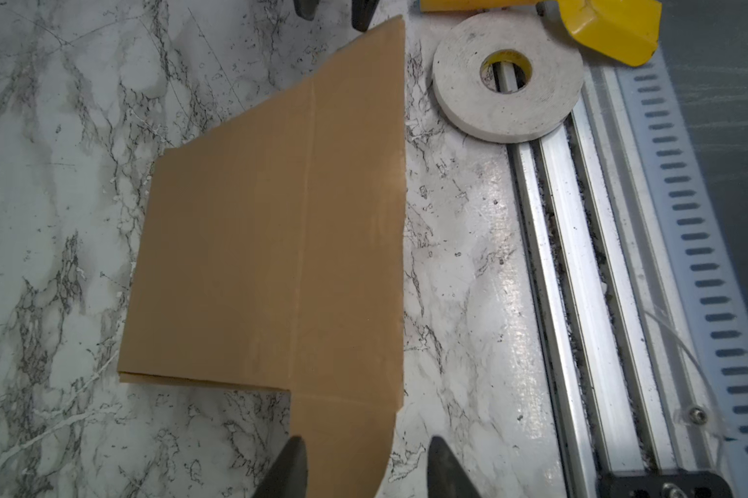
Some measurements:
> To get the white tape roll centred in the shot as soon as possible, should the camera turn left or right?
right
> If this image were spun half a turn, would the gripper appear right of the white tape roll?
yes
